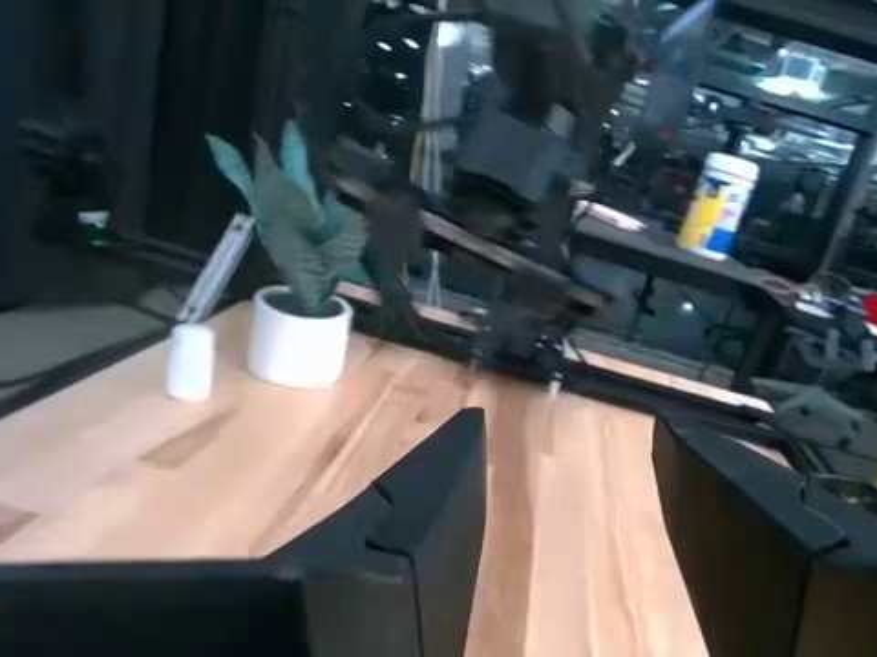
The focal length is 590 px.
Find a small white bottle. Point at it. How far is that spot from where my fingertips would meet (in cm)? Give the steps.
Where the fingertips would meet: pixel (580, 429), depth ≈ 10.9 cm
Small white bottle: pixel (192, 336), depth ≈ 50.1 cm
Ahead = object depth − fingertip depth = 50.1 − 10.9 = 39.2 cm
Right of the fingertips ≈ -29.3 cm
Down from the fingertips ≈ -1.1 cm
Total distance = √(ahead² + right² + down²) = √(39.2² + (-29.3)² + (-1.1)²) = 49.0 cm
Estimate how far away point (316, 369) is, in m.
0.59
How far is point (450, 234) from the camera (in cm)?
35.0
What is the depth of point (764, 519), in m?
0.07
